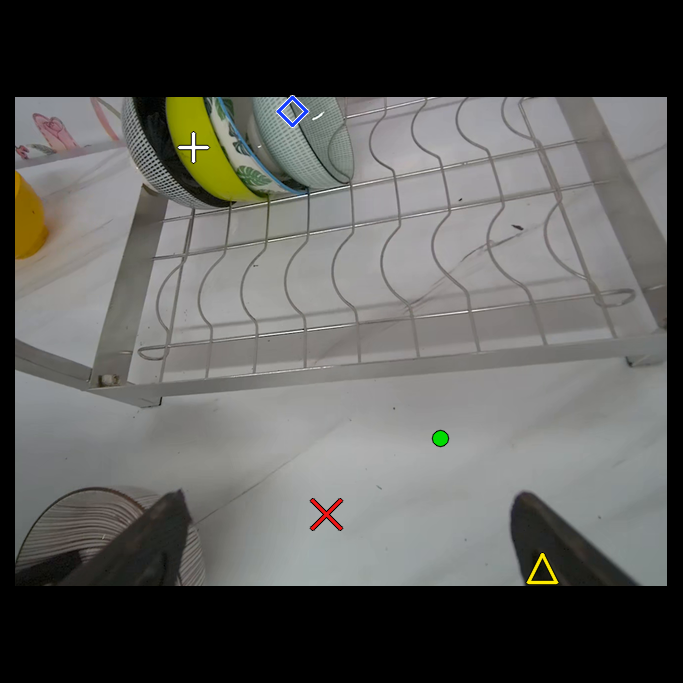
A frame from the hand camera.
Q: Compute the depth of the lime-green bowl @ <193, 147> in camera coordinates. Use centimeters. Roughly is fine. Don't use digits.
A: Twenty-four centimetres.
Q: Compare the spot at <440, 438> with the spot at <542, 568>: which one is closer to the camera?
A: The spot at <542, 568>.
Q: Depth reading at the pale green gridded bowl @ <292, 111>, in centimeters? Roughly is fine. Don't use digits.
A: Twenty-two centimetres.
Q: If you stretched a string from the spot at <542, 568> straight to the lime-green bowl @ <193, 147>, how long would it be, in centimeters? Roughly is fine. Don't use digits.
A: Twenty-nine centimetres.
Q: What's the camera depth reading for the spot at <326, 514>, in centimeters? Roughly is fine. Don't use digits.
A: Twenty-four centimetres.
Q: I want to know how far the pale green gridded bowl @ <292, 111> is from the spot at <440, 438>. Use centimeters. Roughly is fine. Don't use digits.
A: Twenty-three centimetres.
